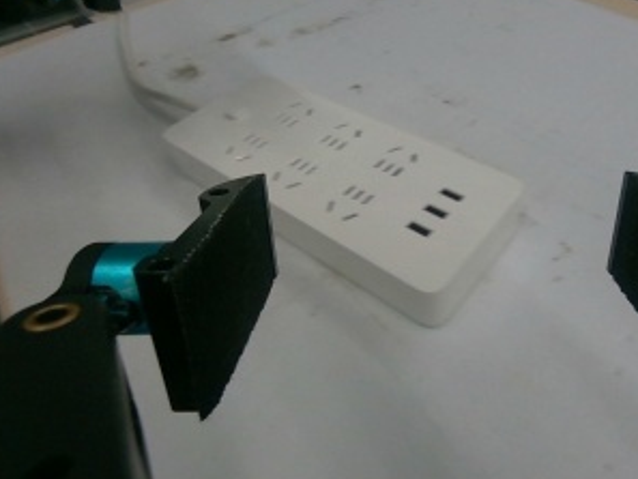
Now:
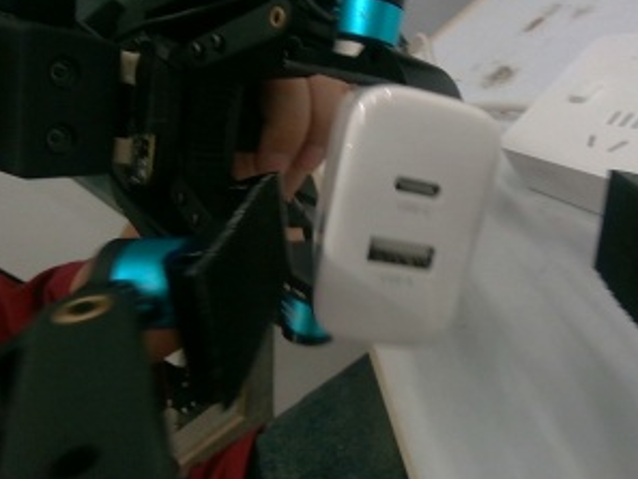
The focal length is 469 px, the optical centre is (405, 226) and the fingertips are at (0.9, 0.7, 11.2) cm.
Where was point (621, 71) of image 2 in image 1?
[265, 106]
